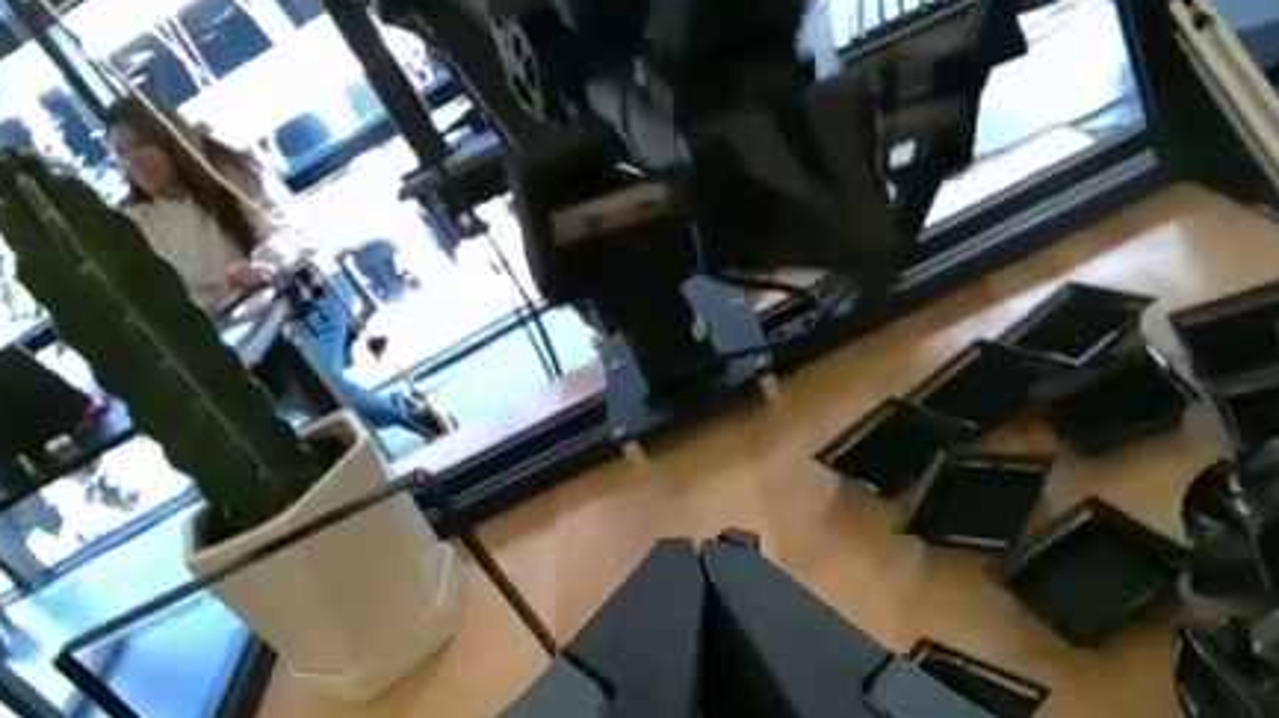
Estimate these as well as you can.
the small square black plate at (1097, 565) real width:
5.8 centimeters
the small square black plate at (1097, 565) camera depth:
39.9 centimeters
